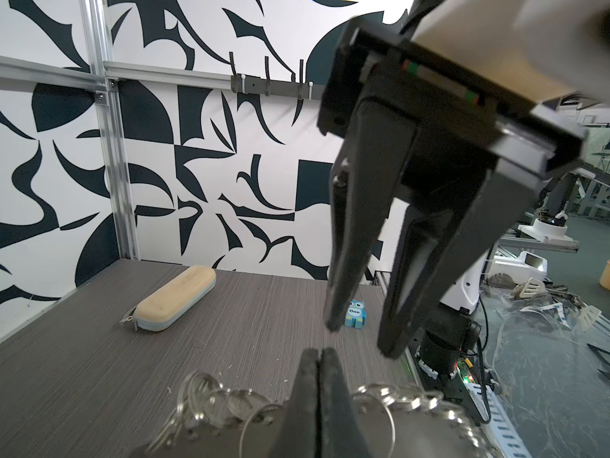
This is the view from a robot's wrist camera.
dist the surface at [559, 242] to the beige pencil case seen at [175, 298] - 139.4 centimeters.
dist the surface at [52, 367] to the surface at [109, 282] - 22.9 centimeters.
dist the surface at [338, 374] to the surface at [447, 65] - 10.3 centimeters.
